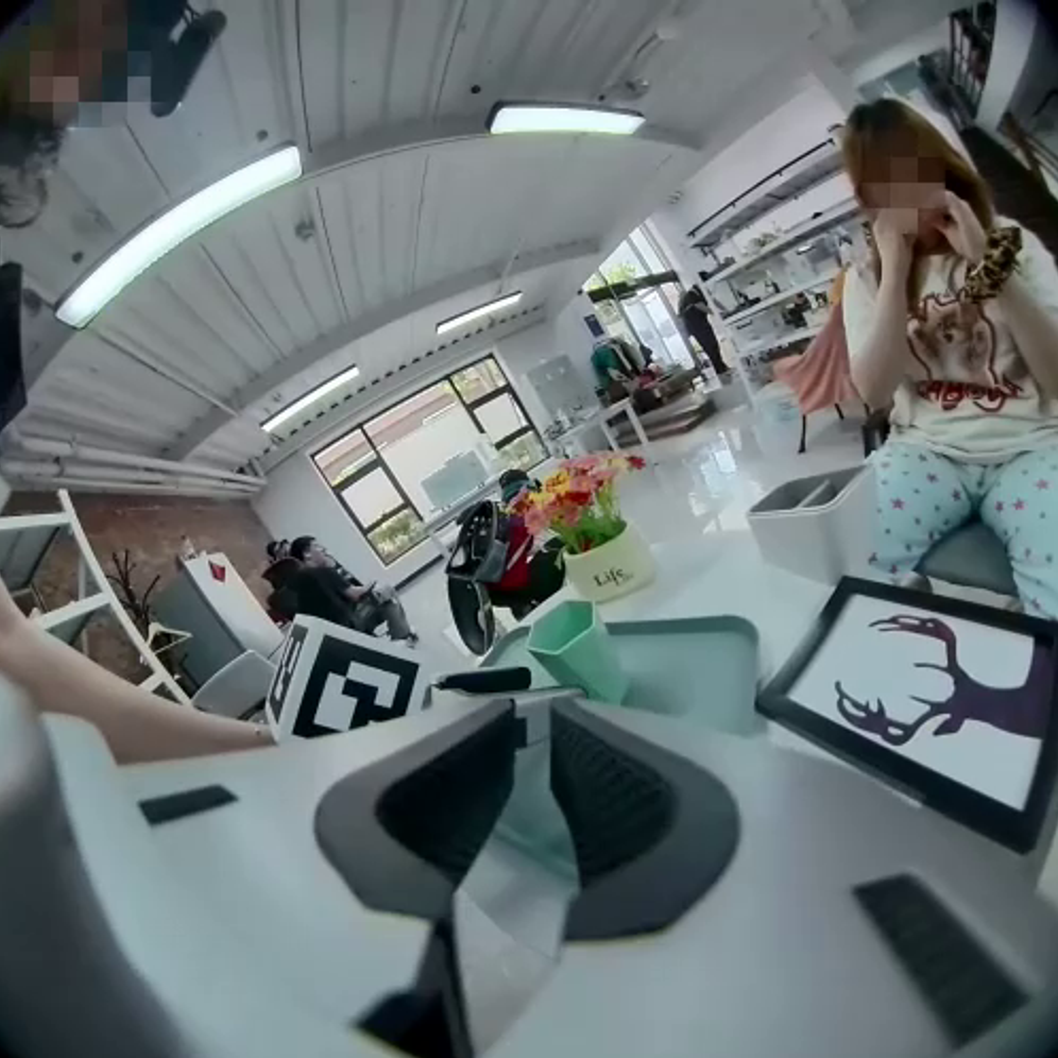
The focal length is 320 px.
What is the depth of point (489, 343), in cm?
438.8
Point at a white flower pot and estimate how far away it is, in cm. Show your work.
Location: (610, 572)
Endpoints: (573, 584), (648, 550)
Size in pixels = √((648 - 573)² + (584 - 550)²) = 82 px
Physical size ≈ 11.2 cm
Depth = focal length × physical size / size in pixels = 320 × 11.2 / 82 = 43.7 cm
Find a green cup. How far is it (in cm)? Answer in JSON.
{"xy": [572, 644], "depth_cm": 23.9}
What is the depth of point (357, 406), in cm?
394.6
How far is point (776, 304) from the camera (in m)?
2.01
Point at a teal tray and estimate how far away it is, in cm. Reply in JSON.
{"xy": [695, 670], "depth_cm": 25.1}
